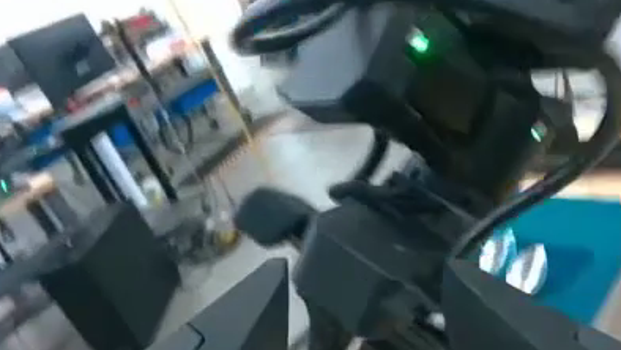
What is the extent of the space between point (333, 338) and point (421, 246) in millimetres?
83

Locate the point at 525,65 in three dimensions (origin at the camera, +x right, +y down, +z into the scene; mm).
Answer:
(99, -50, 233)

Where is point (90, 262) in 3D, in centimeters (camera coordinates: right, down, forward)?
(-96.6, 38.6, 224.8)

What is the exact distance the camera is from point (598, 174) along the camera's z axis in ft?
2.268

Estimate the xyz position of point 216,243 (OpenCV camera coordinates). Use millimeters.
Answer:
(-569, 419, 3113)

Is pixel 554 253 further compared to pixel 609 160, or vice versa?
pixel 609 160

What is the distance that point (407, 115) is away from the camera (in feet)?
0.692

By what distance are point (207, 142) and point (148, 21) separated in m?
1.487

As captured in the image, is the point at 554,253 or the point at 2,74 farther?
the point at 2,74

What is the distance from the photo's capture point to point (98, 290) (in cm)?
225.2

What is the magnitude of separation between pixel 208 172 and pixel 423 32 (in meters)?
4.255

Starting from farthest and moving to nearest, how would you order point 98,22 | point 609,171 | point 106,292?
1. point 98,22
2. point 106,292
3. point 609,171

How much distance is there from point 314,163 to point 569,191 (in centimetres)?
297.1

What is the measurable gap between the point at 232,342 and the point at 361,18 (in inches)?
6.44

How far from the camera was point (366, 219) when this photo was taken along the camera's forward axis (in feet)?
0.742

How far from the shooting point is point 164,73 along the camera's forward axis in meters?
4.839

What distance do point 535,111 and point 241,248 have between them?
2.826 m

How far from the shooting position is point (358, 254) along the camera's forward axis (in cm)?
20.1

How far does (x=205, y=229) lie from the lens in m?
3.294

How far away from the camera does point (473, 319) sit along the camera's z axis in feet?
0.284

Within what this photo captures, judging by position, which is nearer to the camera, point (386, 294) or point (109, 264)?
point (386, 294)

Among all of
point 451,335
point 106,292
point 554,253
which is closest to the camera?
point 451,335

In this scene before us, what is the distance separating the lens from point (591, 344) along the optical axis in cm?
6.6
